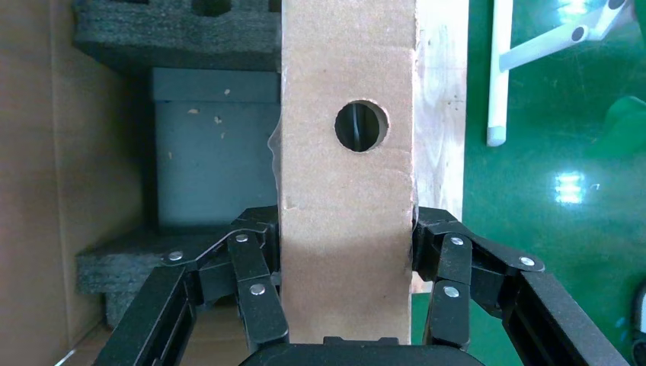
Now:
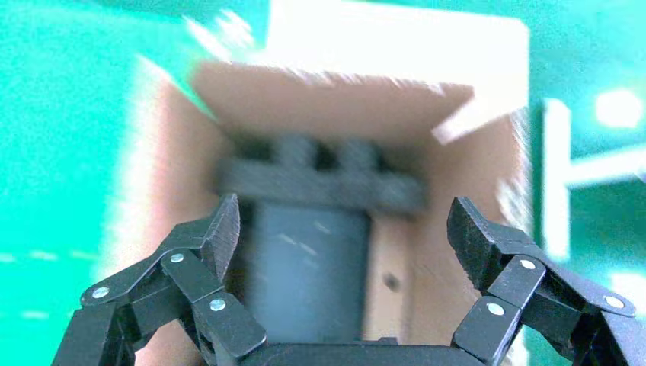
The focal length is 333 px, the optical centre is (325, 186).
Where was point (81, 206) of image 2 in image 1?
out of view
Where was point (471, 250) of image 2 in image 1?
on the gripper
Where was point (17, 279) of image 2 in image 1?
out of view
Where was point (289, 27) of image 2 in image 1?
out of view
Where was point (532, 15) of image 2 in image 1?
out of view
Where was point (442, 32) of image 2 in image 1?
out of view
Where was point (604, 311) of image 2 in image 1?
on the gripper
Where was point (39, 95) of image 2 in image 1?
out of view
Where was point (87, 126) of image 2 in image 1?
out of view
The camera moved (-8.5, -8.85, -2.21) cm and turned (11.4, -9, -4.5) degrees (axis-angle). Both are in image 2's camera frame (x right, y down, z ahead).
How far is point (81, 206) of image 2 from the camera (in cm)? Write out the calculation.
Match in image 1: out of view, so can't triangulate
Depth by eye ≈ 46.0 cm
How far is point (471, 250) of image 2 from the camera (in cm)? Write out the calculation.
Match in image 1: it moves with the camera, so can't triangulate
Depth by eye ≈ 12.7 cm
